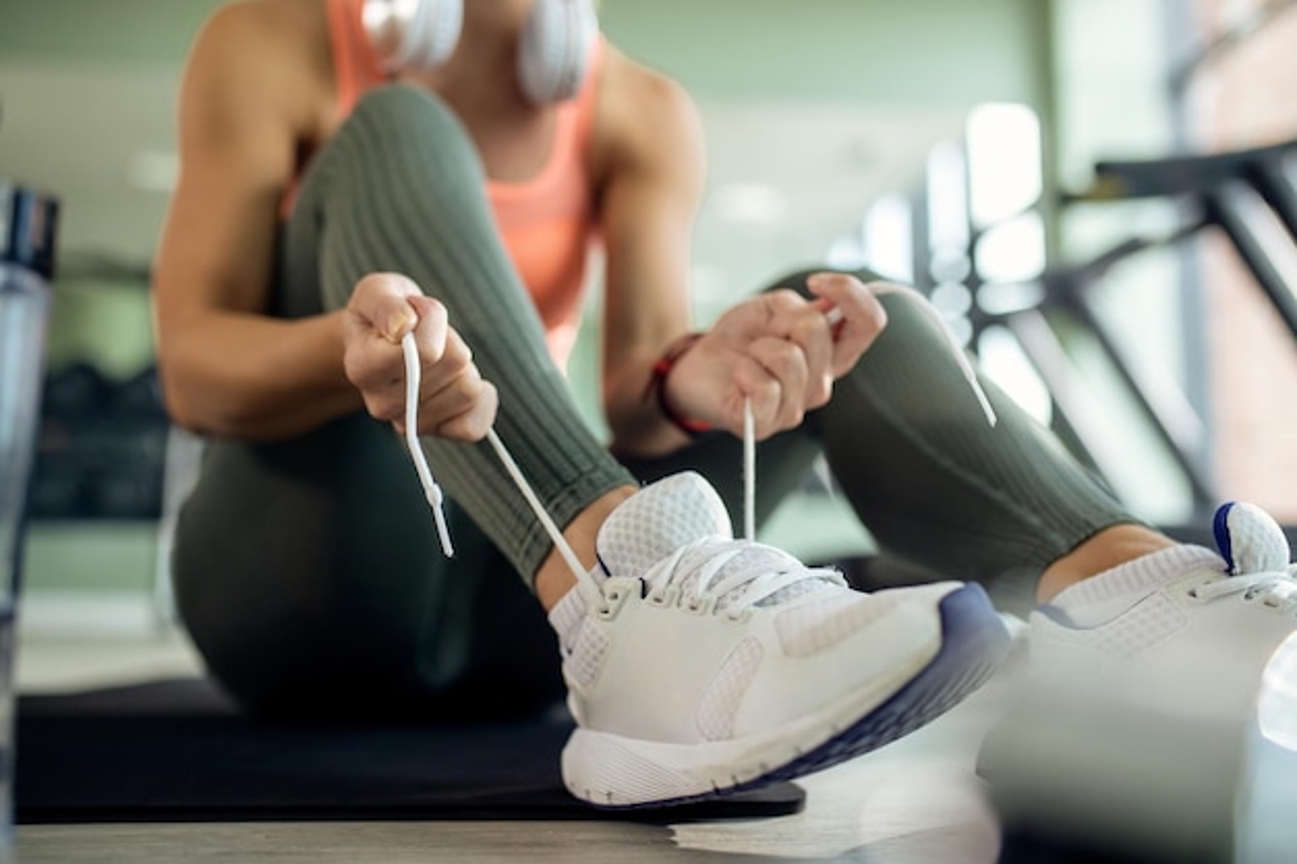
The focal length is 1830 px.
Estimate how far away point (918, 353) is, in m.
1.261
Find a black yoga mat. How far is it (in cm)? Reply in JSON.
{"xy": [301, 767], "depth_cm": 135.8}
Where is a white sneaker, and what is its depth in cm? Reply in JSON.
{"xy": [742, 657], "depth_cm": 102.2}
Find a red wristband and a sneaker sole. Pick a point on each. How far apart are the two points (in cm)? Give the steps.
Red wristband: at (661, 386), depth: about 137.1 cm
Sneaker sole: at (838, 746), depth: about 97.7 cm
Difference in the image plane: about 22.2 cm
Depth difference = 137.1 - 97.7 = 39.4 cm
Distance = sqrt(difference in the image plane^2 + depth difference^2) = sqrt(22.2^2 + 39.4^2) = 45.2 cm
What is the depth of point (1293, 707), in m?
0.978
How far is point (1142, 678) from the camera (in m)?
1.039
